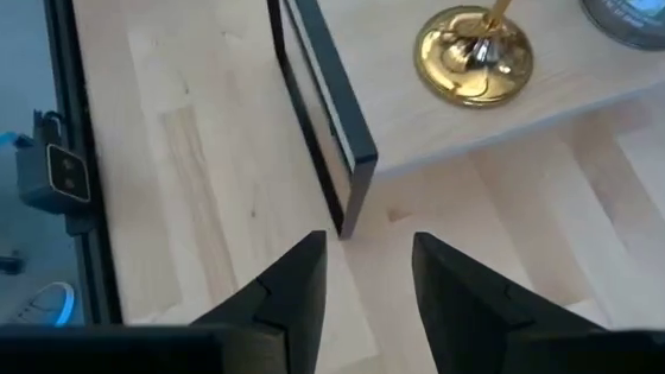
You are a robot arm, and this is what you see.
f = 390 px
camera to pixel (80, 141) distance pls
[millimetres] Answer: About 361 millimetres
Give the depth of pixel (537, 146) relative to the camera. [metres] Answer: About 0.363 metres
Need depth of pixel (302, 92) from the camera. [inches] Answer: About 15.0 inches
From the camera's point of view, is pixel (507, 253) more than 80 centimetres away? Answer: No
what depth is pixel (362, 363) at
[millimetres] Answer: About 303 millimetres
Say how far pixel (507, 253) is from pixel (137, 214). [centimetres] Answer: About 32.6 centimetres
